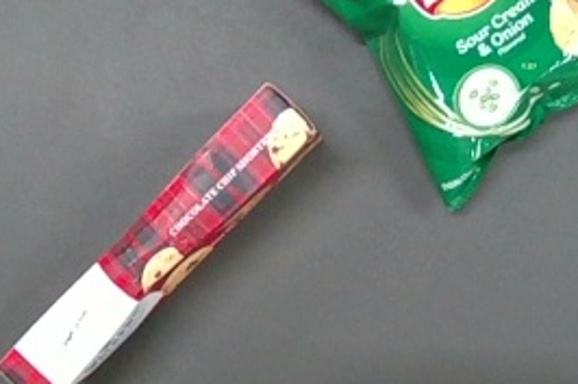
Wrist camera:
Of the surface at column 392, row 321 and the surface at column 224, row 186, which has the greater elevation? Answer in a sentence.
It's the surface at column 224, row 186.
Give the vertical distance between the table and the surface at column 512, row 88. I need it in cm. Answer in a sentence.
It's 4.9 centimetres up.
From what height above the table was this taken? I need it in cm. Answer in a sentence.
It's 56.7 centimetres up.
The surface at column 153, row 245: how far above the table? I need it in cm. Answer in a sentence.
It's 8.9 centimetres up.
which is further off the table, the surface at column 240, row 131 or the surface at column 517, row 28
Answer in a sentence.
It's the surface at column 240, row 131.
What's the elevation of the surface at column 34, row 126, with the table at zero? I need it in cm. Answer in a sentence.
Its height is 0.0 centimetres.
